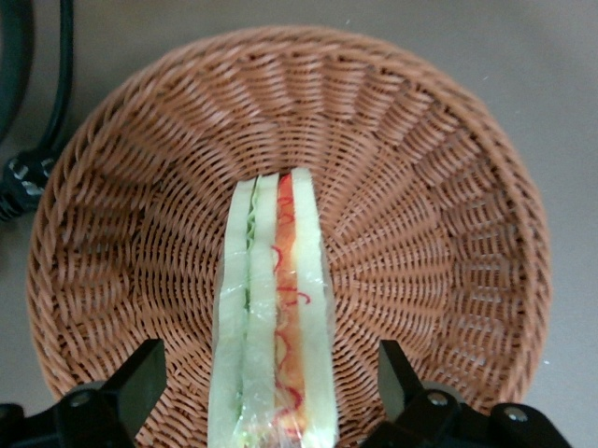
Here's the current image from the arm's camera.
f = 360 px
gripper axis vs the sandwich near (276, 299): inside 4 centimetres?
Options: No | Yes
Yes
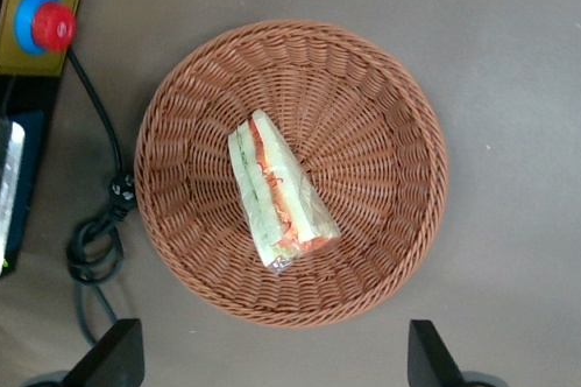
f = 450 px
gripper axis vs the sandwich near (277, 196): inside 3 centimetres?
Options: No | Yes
Yes
